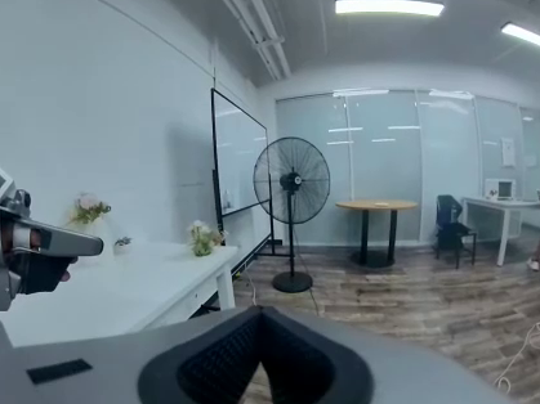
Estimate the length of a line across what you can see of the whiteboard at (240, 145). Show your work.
True span ≈ 89.6 cm
Endpoints: (239, 107), (244, 209)
Span in pixels = sqrt((244 - 239)^2 + (209 - 107)^2) = 102 px
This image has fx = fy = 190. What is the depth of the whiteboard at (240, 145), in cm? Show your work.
Distance from the camera = focal length * true span / span in pixels = 190 * 89.6 / 102 = 166.9 cm
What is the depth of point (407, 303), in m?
1.343
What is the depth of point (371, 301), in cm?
146.2
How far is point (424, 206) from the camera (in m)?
2.466
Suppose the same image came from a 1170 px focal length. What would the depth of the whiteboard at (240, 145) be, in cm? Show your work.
Distance from the camera = focal length * true span / span in pixels = 1170 * 89.6 / 102 = 1027.8 cm
